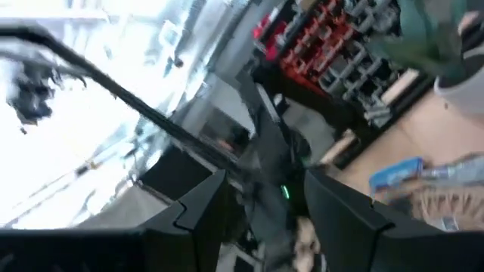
Measured only along the gripper's pointing direction, how far away from the fingertips is the potted plant at (426, 50)?
(A) 89 mm
(B) 211 mm
(C) 137 mm
(D) 325 mm
=> D
For alignment with the potted plant at (426, 50), how much vertical motion in the tool frame does the gripper need?
(A) 50 mm up
(B) 50 mm down
=> A
Right or left: which way to slide the gripper toward the potted plant at (426, 50)?
(A) left
(B) right
=> B
